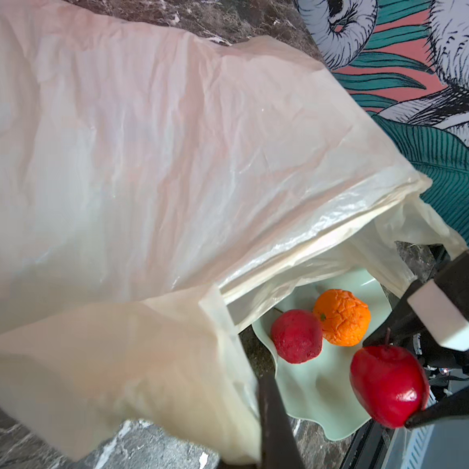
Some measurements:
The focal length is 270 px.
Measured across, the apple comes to 5.0 cm.
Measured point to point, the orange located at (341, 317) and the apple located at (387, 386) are 14.3 cm apart.
